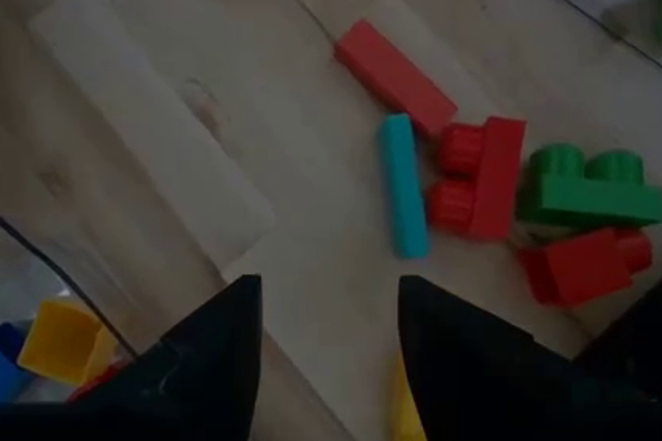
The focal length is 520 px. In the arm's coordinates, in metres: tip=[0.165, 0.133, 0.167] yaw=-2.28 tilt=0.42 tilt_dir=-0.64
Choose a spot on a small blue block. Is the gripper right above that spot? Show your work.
Small blue block: at (395, 134)
Going straight down, the gripper lands at: (313, 257)
Offset right in the picture ~ 0.042 m
Offset up in the picture ~ 0.066 m
Picture right, in the arm's axes = (cos(yaw), sin(yaw)) = (cos(-2.28), sin(-2.28)) = (-0.651, -0.759)
Picture up, in the arm's axes = (-sin(yaw), cos(yaw)) = (0.759, -0.651)
Move = offset right * picture right + offset up * picture up = 0.042 * (-0.651, -0.759) + 0.066 * (0.759, -0.651) = (0.023, -0.075) m
New position = tip + move = (0.165, 0.133) + (0.023, -0.075) = (0.188, 0.058) m
Length of the move = sqrt(0.023**2 + (-0.075)**2) = 0.078 m
Lined up (within 0.02 m)? 0.078 >= 0.02, so no
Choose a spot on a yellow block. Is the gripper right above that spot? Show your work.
Yellow block: at (70, 345)
Going straight down, the gripper lands at: (313, 257)
Offset right in the picture ~ -0.111 m
Offset up in the picture ~ -0.038 m
Picture right, in the arm's axes = (cos(yaw), sin(yaw)) = (cos(-2.28), sin(-2.28)) = (-0.651, -0.759)
Picture up, in the arm's axes = (-sin(yaw), cos(yaw)) = (0.759, -0.651)
Move = offset right * picture right + offset up * picture up = -0.111 * (-0.651, -0.759) + (-0.038) * (0.759, -0.651) = (0.043, 0.109) m
New position = tip + move = (0.165, 0.133) + (0.043, 0.109) = (0.208, 0.242) m
Length of the move = sqrt(0.043**2 + 0.109**2) = 0.117 m
Lined up (within 0.02 m)? 0.117 >= 0.02, so no
